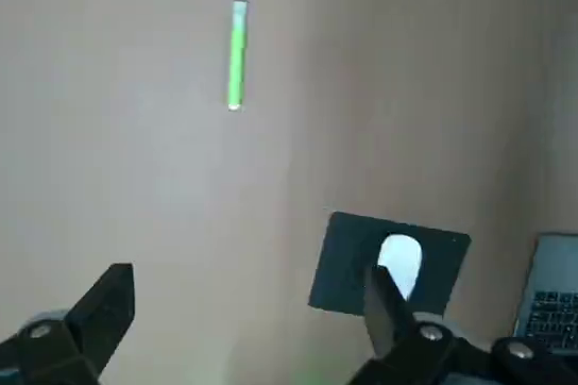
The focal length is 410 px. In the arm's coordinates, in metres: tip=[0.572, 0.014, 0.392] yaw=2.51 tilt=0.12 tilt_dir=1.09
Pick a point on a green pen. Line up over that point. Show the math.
Green pen: pixel (240, 10)
Where the gripper would land: (267, 105)
Error right in the image ≈ -0.032 m
Error up in the image ≈ 0.119 m
Image right, in the arm's axes = (cos(yaw), sin(yaw)) = (cos(2.51), sin(2.51)) = (-0.807, 0.590)
Image up, in the arm's axes = (-sin(yaw), cos(yaw)) = (-0.590, -0.807)
Move = error right · image right + error up · image up = -0.032 · (-0.807, 0.590) + 0.119 · (-0.590, -0.807) = (-0.044, -0.115) m
Target = tip + move = (0.572, 0.014) + (-0.044, -0.115) = (0.528, -0.101) m
Length of the move = √((-0.044)² + (-0.115)²) = 0.123 m
Already lined up (within 0.02 m)? 0.123 ≥ 0.02, so no
